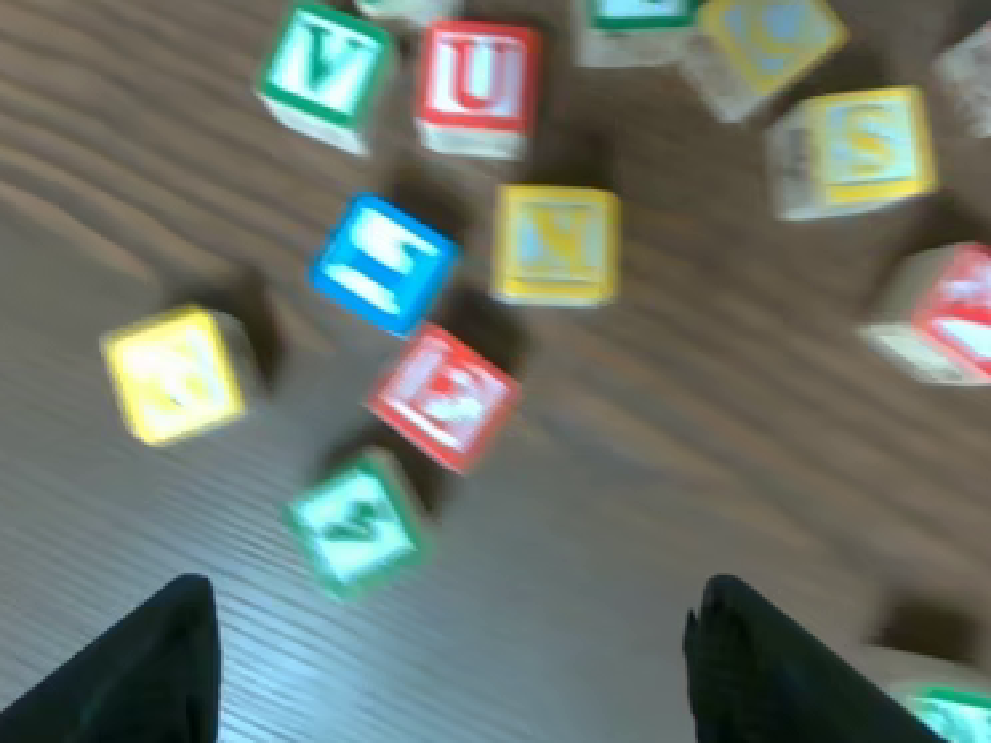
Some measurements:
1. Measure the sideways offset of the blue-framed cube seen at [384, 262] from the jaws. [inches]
0.7 inches to the left
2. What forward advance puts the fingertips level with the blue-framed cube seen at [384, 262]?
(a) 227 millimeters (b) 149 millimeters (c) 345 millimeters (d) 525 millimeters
b
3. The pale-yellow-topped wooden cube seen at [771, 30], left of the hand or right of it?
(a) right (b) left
a
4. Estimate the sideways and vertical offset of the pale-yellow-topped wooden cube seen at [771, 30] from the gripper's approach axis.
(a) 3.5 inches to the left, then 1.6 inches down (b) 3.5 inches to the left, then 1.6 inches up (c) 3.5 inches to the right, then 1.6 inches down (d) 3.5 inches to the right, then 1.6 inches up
d
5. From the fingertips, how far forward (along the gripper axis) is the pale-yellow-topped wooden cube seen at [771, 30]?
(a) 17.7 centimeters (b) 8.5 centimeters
a
